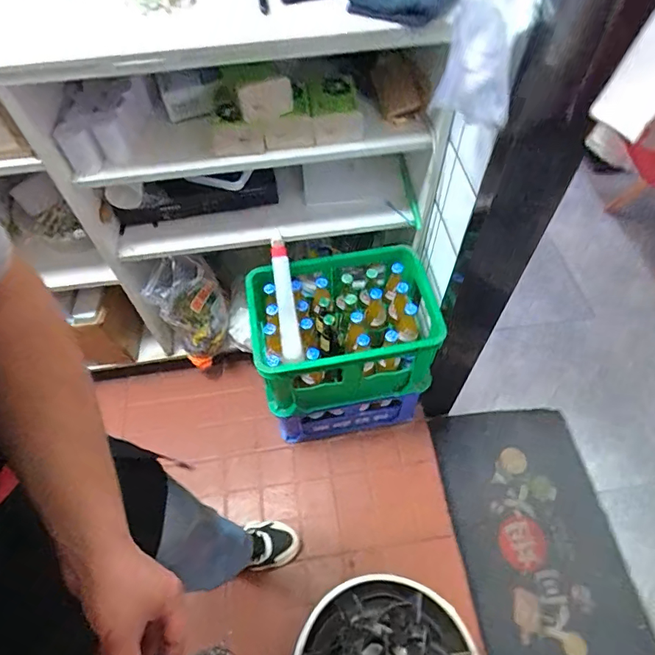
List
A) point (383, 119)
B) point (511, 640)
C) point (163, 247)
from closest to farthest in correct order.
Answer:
point (383, 119)
point (163, 247)
point (511, 640)

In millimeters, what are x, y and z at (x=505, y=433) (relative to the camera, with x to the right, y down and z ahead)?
(569, 337, 1443)

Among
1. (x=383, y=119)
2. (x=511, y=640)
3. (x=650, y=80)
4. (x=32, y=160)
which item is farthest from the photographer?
(x=511, y=640)

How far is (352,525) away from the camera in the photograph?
120.3 cm

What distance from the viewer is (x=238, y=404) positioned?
1411 millimetres

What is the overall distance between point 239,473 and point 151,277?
1.975ft

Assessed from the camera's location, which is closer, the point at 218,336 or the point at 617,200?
the point at 218,336

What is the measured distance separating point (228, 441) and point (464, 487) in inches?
28.99

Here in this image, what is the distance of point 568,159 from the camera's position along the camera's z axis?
2.196 feet

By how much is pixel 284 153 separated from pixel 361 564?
998 millimetres

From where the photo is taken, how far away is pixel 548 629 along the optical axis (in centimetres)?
118.9

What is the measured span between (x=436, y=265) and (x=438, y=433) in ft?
2.20

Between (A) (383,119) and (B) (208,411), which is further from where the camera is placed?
(B) (208,411)

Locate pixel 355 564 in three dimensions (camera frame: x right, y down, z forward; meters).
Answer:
(0.073, 0.606, 1.158)

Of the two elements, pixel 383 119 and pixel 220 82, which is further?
pixel 383 119

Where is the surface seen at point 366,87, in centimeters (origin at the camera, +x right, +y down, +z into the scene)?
(8.3, -51.7, 97.4)

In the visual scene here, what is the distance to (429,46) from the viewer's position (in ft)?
2.25

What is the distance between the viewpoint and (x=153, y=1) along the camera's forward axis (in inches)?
27.79

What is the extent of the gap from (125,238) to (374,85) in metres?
0.65

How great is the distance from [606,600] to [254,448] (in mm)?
1054

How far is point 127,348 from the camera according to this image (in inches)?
52.33

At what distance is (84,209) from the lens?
0.92 meters

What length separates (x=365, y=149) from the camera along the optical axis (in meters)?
0.86
